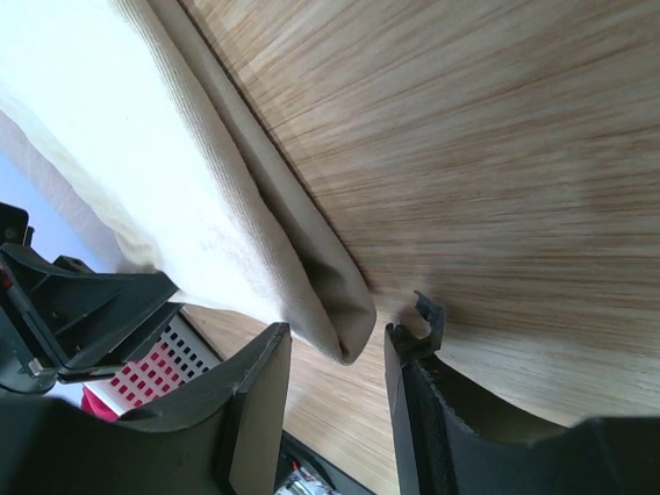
gripper has to go left to reach the tan cloth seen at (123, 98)?
=> yes
Along the approach vector, what's the offset from the TCP to the tan cloth? [centimeters]
=> 5.6 centimetres
